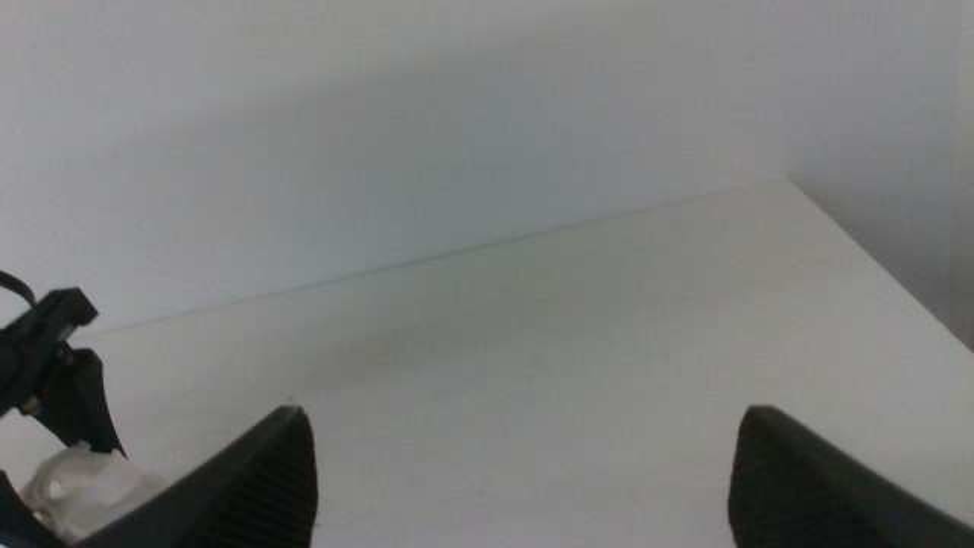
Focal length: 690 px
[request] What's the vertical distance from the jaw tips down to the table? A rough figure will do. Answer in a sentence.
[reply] I'd estimate 196 millimeters.
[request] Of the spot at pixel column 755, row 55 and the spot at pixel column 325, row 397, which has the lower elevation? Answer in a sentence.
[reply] It's the spot at pixel column 325, row 397.
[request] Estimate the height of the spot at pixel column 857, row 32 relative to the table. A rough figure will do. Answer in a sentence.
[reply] Its height is 120 millimeters.
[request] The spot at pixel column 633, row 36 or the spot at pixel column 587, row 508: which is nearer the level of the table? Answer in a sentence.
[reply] It's the spot at pixel column 587, row 508.
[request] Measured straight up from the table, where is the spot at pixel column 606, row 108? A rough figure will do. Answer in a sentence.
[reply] It's 104 millimeters up.
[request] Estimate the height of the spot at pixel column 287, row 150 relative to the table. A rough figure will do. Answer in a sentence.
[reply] Its height is 133 millimeters.
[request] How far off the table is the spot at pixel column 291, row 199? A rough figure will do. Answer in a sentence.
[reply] Its height is 86 millimeters.
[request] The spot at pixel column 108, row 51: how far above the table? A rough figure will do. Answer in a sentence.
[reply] It's 250 millimeters up.
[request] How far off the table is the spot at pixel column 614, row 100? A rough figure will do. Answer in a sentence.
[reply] Its height is 109 millimeters.
